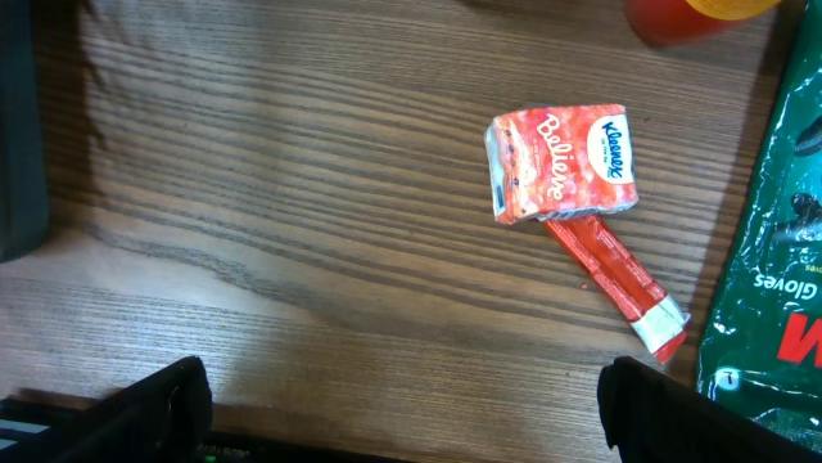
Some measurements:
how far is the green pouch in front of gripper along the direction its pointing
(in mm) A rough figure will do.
119

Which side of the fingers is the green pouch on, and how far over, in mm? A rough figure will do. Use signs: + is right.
208

